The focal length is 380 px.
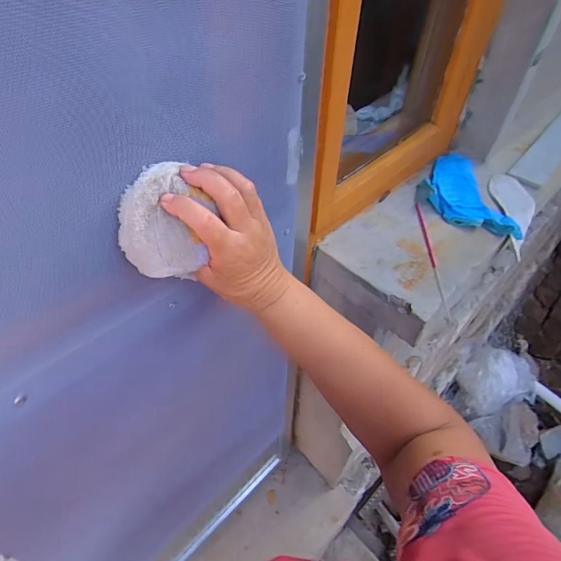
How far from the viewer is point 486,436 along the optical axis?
1.401 meters

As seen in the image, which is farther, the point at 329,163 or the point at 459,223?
the point at 459,223

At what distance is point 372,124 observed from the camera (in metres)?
0.891

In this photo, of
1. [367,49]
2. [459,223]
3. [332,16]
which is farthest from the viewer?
[367,49]

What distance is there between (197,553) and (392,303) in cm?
93.0

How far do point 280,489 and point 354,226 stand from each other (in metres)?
0.883

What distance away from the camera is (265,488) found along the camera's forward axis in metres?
1.160

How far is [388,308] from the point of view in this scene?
23.76 inches

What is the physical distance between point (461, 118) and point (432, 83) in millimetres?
134

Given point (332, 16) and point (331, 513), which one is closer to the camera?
point (332, 16)

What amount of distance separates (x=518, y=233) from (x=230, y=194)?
606mm

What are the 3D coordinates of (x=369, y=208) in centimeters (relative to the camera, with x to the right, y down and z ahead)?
(16.9, -13.6, 73.1)

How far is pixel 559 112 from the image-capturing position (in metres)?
0.970

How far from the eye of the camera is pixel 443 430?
367mm

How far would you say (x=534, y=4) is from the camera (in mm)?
682

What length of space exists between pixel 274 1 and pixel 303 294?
28.7cm

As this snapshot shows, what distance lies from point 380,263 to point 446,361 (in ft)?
3.158

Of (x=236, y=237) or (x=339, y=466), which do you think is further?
(x=339, y=466)

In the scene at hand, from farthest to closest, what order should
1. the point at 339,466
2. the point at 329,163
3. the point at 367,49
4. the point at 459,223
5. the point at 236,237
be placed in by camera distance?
the point at 339,466 → the point at 367,49 → the point at 459,223 → the point at 329,163 → the point at 236,237

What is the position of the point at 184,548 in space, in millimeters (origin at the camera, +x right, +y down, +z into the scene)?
(-240, 672, 961)

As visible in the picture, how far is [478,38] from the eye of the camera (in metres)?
0.705

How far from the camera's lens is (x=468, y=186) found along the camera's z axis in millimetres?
755

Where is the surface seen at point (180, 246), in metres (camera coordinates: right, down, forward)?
(-0.090, -0.030, 0.344)
